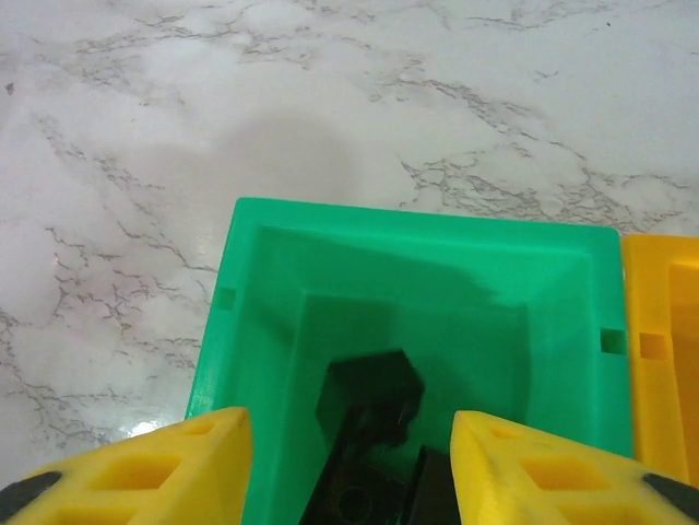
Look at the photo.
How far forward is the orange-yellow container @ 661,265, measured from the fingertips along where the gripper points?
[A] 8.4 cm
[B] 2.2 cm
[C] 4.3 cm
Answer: [C]
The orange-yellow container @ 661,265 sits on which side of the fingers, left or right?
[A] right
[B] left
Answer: [A]
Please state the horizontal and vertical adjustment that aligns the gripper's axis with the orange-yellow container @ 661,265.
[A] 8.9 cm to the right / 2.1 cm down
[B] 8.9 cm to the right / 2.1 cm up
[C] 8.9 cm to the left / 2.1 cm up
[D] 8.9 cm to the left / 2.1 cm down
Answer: [B]
